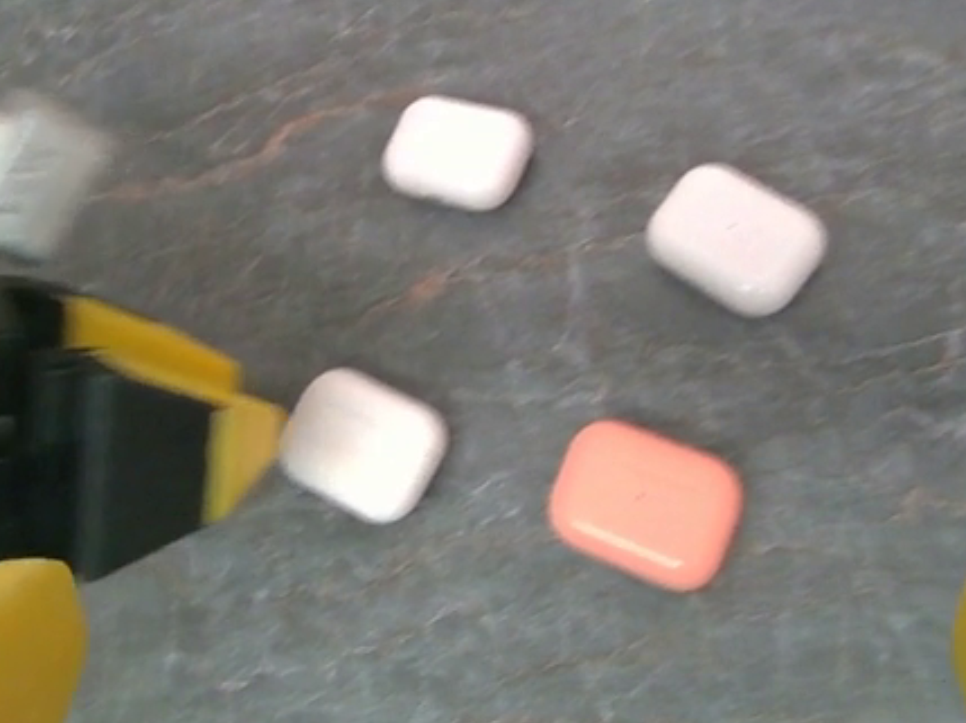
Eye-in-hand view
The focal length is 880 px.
How wide does the white case at (x=746, y=244) measure (metres)? Just the number. 0.057
From where this photo was taken, how far away is the white case at (x=746, y=244) (metres)? Just the number. 0.312
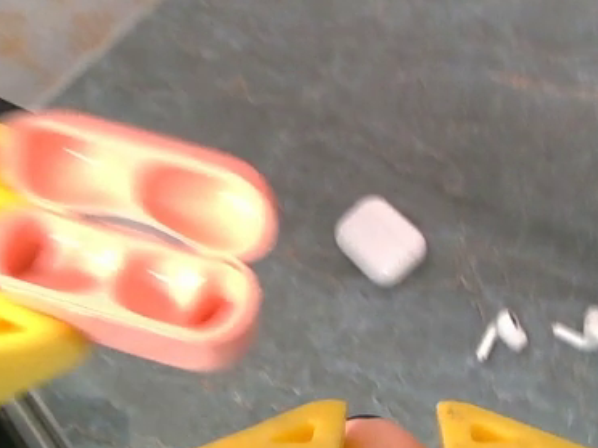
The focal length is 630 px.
How wide does the pink case measure (metres)? Just the number. 0.053
From where this photo was taken, how far away is the pink case (metres)? Just the number. 0.134
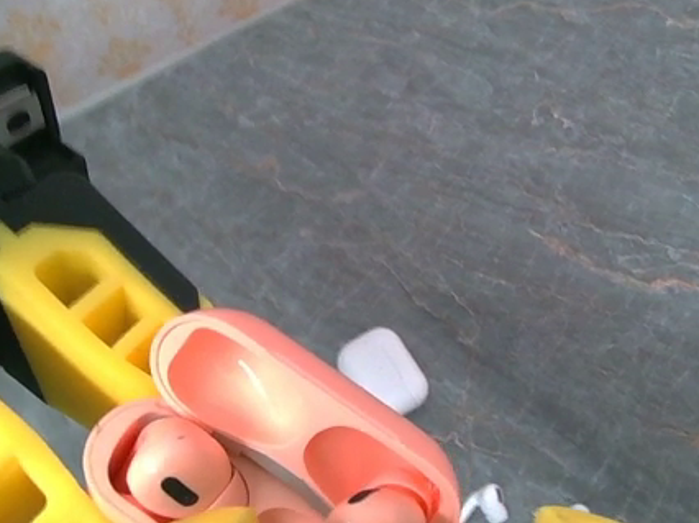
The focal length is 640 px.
How wide does the salmon-pink earbud at (x=178, y=468) measure (metres)? Just the number. 0.016
From where this photo was taken, how far away is the salmon-pink earbud at (x=178, y=468) (metres)? Just the number. 0.103
